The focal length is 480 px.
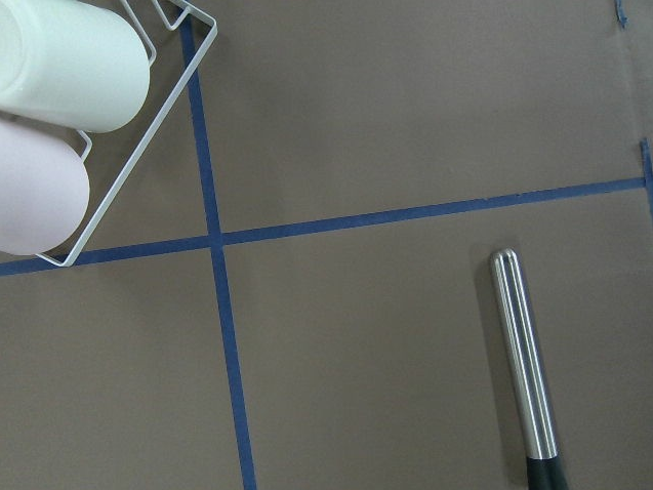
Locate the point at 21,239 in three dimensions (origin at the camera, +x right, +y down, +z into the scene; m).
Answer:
(-0.167, -0.003, 0.261)

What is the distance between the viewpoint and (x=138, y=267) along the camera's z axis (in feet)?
1.235

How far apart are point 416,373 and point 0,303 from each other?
1.090ft

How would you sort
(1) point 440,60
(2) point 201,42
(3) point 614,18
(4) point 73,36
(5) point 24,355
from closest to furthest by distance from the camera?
(4) point 73,36 < (5) point 24,355 < (2) point 201,42 < (1) point 440,60 < (3) point 614,18

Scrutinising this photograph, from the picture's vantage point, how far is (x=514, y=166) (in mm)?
429

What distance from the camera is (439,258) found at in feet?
1.354

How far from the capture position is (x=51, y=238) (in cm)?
27.8

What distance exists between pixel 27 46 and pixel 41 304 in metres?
0.213

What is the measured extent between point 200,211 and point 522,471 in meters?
0.351

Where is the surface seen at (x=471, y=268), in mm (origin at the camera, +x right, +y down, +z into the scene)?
(126, 20, 416)

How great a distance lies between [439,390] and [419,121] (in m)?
0.232

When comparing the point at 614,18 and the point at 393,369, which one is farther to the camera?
the point at 614,18

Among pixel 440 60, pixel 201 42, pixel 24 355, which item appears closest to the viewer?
pixel 24 355

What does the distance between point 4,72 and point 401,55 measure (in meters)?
0.305

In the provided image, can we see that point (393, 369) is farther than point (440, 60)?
No

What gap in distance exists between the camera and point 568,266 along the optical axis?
430 mm

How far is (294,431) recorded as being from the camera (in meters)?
0.384

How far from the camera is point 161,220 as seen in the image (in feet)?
1.251

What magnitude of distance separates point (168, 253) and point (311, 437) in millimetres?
187

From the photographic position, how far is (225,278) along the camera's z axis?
0.386 m

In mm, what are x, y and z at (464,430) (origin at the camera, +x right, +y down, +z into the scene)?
(118, 158, 405)

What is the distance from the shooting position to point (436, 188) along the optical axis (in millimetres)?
417
